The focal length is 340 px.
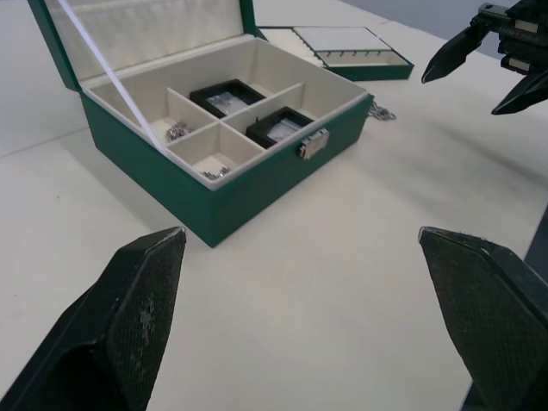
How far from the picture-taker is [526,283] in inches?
2.55

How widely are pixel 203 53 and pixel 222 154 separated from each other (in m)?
0.12

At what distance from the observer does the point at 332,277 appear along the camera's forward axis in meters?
0.27

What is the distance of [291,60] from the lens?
389 mm

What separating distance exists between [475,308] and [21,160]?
1.153 feet

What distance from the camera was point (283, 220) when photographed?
0.994 ft

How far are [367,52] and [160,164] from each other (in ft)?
1.38

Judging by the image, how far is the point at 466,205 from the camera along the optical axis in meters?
0.34

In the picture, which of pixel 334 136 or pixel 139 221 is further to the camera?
pixel 334 136

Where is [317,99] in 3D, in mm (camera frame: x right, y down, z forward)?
(50, -122, 390)

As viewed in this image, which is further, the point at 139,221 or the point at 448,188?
the point at 448,188

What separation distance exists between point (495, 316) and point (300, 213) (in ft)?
0.80

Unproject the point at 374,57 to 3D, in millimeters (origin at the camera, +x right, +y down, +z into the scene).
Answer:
(159, -235, 532)

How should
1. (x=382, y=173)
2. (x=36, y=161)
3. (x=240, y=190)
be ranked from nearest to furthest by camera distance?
(x=240, y=190)
(x=36, y=161)
(x=382, y=173)

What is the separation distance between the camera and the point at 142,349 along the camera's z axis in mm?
68

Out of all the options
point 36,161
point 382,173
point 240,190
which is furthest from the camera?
point 382,173

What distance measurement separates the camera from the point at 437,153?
39.3 cm

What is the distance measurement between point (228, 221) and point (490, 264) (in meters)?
0.20

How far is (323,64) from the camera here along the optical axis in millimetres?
479

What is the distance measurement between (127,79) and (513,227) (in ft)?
1.27

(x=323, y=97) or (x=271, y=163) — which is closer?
(x=271, y=163)

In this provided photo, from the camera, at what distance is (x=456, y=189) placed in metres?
0.35

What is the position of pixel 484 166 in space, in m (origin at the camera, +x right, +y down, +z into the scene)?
(0.241, -0.044, 0.383)
